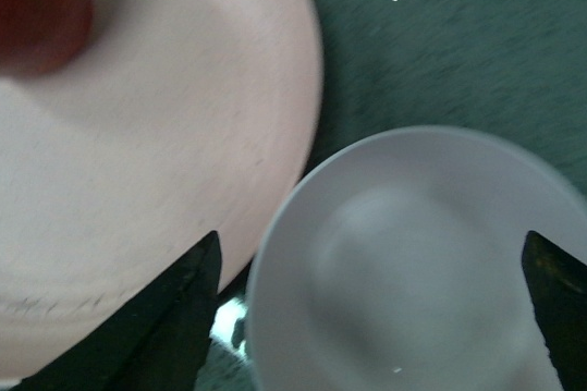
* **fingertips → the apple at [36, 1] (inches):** 6.2
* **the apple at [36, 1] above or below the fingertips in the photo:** above
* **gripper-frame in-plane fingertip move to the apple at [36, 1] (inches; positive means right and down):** -4.8, -1.4
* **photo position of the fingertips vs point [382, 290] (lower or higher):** higher
